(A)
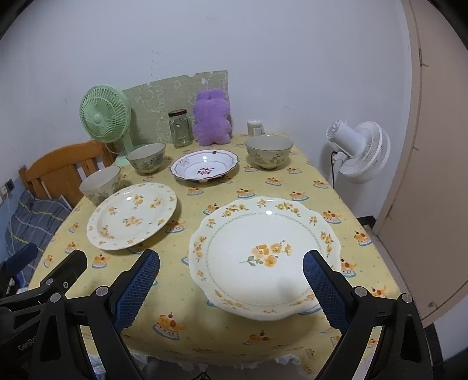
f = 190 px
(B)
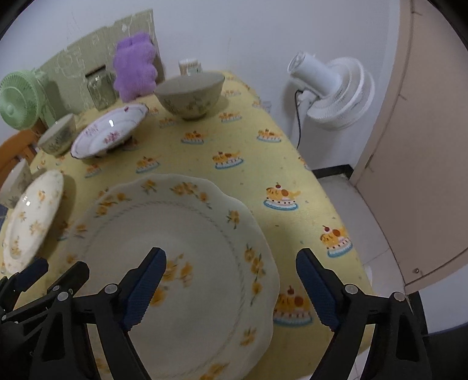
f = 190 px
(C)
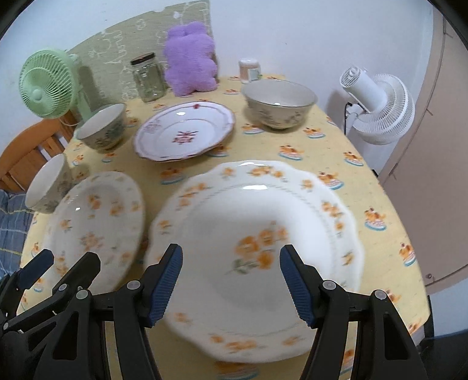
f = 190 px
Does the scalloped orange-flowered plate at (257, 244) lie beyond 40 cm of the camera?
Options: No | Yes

No

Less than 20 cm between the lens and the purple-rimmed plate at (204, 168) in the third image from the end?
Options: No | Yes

No

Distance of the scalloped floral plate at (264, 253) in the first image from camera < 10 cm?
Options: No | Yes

No

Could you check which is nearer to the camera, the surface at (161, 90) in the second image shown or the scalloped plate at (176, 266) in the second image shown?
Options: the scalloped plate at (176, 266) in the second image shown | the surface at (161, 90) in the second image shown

the scalloped plate at (176, 266) in the second image shown

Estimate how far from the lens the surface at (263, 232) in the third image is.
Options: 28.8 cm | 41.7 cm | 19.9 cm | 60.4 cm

19.9 cm

